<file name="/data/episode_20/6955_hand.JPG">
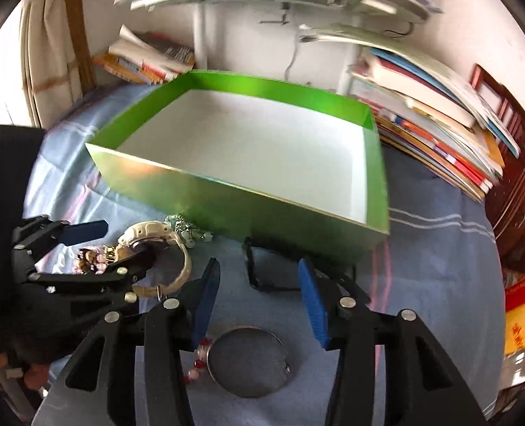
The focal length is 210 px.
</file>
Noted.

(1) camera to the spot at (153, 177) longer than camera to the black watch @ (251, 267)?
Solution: Nope
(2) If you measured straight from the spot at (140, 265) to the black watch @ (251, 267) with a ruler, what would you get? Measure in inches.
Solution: 3.5in
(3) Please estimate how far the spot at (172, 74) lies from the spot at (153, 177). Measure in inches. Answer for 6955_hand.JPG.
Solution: 15.0in
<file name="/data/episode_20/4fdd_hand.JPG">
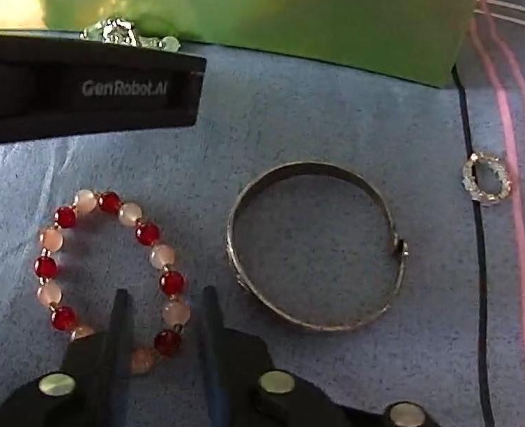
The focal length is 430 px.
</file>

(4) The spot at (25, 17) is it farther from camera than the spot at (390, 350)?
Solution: Yep
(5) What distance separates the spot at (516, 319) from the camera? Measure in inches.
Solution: 5.2in
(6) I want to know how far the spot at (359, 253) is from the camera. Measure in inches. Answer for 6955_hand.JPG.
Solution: 5.6in
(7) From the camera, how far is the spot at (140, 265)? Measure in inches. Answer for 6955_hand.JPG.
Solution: 5.4in
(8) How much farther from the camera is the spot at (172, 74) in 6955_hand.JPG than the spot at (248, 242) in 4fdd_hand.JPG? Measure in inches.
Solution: 9.1in
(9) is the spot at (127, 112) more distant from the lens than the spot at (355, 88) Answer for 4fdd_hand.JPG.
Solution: Nope
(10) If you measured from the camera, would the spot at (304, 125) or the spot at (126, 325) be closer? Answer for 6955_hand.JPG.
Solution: The spot at (126, 325)
